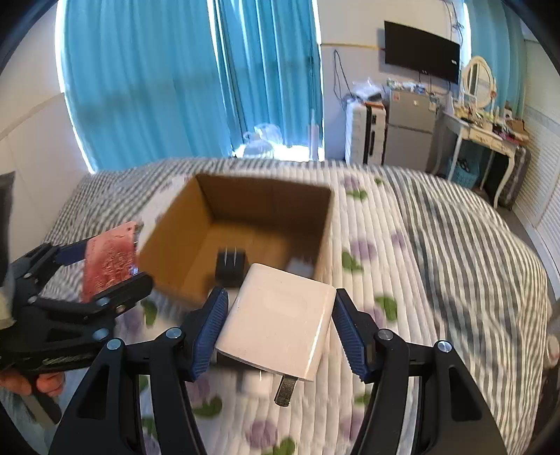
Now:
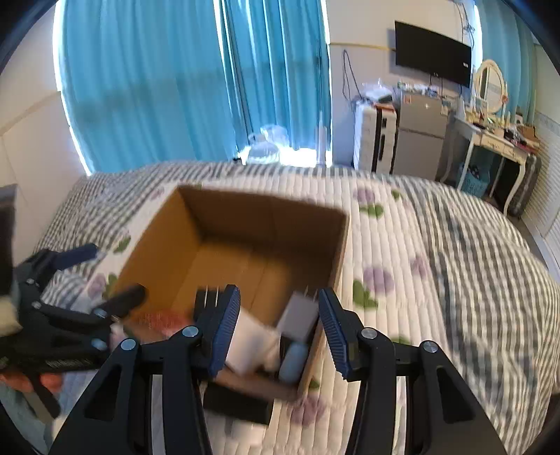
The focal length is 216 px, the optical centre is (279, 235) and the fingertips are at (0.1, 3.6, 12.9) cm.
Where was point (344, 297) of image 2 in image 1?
[334, 263]
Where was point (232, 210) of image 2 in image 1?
[240, 194]
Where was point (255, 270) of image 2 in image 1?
[259, 244]
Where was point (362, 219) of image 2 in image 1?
[348, 201]
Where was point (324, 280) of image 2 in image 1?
[317, 250]
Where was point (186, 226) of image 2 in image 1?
[199, 209]
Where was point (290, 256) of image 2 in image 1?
[288, 232]
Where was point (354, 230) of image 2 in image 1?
[341, 211]
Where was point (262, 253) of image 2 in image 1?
[264, 231]
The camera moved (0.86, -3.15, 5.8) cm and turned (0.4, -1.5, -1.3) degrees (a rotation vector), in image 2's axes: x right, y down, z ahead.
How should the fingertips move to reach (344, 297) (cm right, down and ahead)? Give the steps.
In image 1: (334, 263)
Lens distortion: too large to triangulate
Estimated depth ~ 25.9 cm
Right of the camera ~ 8.2 cm
Down from the camera ~ 8.0 cm
Offset = (right, down, depth) - fingertips = (8.2, 8.0, 25.9) - (0.1, 3.6, 12.9) = (8.1, 4.4, 13.0) cm
Between the fingers? no
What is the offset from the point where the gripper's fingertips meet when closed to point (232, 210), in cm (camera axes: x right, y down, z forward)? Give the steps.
In image 1: (240, 194)
Lens distortion: too large to triangulate
Estimated depth ~ 27.4 cm
Right of the camera ~ -6.1 cm
Down from the camera ~ -3.1 cm
Offset = (right, down, depth) - fingertips = (-6.1, -3.1, 27.4) - (0.1, 3.6, 12.9) = (-6.2, -6.7, 14.5) cm
Between the fingers? no
